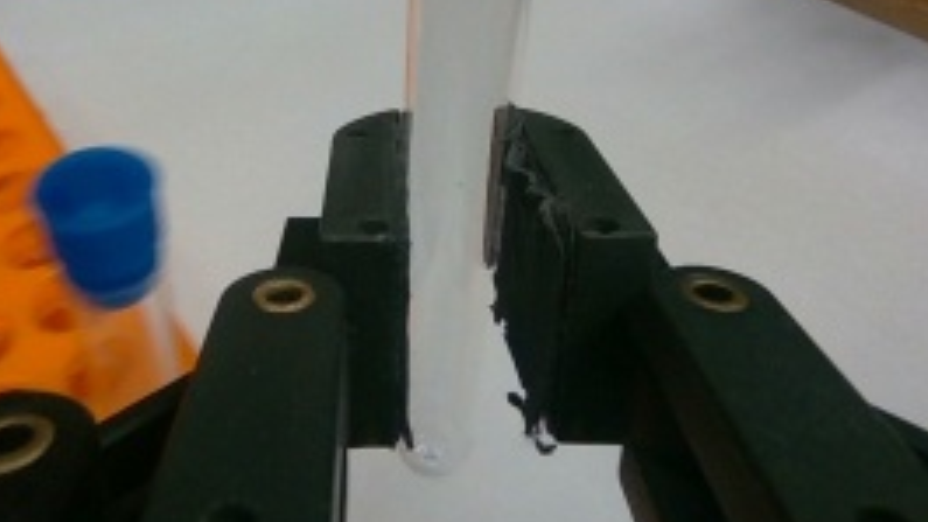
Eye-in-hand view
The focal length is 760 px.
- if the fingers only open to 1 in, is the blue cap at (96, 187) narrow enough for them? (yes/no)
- yes
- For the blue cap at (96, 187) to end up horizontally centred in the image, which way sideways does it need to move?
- right
